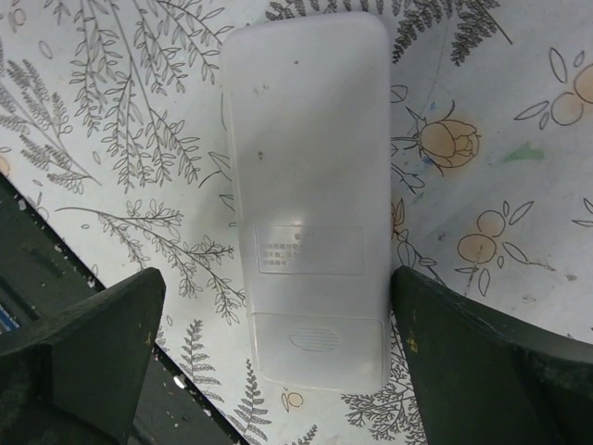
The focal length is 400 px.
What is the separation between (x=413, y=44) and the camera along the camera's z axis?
0.432 feet

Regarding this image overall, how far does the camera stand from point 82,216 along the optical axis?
0.178 m

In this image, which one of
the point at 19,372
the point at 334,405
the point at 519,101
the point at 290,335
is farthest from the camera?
the point at 334,405

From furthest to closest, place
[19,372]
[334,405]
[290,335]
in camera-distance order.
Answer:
[334,405], [290,335], [19,372]

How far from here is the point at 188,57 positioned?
14.8 centimetres

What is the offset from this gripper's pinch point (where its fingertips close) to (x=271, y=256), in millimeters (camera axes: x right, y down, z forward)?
(-1, -8, -5)

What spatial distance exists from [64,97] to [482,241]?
175mm

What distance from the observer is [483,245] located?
144mm

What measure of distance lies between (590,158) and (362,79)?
7.7 cm

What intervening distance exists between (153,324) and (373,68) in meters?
0.109

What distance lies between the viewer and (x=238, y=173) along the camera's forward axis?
5.44 inches

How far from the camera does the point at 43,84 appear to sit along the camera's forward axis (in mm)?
164

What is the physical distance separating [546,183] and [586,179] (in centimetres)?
1.2

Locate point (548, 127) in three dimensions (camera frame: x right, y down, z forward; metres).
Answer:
(0.080, -0.030, 0.130)

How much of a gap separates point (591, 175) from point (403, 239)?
6.2 centimetres

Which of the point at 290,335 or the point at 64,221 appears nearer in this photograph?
the point at 290,335

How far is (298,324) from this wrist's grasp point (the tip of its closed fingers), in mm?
20

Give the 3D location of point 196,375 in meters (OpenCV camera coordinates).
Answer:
(-0.048, 0.073, 0.189)

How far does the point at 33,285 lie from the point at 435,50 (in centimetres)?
20.8

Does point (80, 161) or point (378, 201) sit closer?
point (378, 201)

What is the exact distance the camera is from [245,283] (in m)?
0.151

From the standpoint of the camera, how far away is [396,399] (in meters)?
0.169

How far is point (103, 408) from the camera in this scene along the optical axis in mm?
97

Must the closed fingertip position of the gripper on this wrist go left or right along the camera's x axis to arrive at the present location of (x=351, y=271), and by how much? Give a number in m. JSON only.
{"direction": "right", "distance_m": 0.026}

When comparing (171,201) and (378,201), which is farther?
(171,201)

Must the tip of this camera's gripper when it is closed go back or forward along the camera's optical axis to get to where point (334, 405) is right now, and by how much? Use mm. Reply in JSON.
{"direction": "forward", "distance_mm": 27}

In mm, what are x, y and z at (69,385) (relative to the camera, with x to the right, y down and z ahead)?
(-48, 34, 81)
